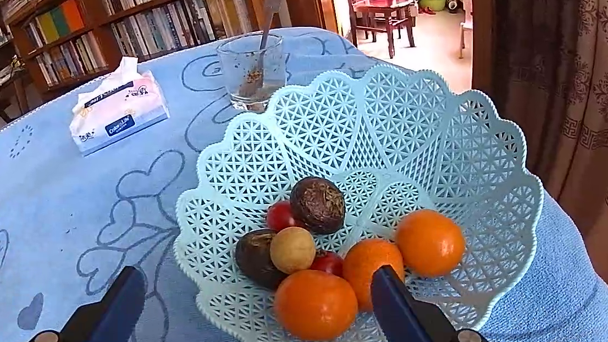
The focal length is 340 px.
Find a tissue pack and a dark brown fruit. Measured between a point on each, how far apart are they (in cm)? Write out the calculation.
Tissue pack: pixel (128, 103), depth ≈ 38.8 cm
Dark brown fruit: pixel (318, 202), depth ≈ 19.9 cm
Offset in the image plane ≈ 22.1 cm
Depth offset = 38.8 - 19.9 = 18.9 cm
Straight-line distance = sqrt(offset in the image plane^2 + depth offset^2) = sqrt(22.1^2 + 18.9^2) = 29.1 cm
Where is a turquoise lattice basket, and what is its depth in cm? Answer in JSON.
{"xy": [403, 145], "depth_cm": 23.4}
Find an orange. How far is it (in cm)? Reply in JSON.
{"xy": [430, 242], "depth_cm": 15.3}
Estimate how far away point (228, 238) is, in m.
0.22
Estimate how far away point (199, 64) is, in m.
0.50
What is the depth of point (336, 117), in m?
0.26
